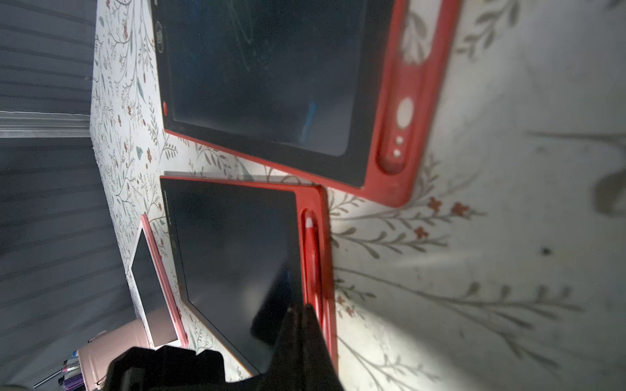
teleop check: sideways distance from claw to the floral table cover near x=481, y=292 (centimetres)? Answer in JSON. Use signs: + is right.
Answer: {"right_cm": 5.2}
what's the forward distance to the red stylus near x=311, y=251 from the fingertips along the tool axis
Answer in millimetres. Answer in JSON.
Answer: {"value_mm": 17}
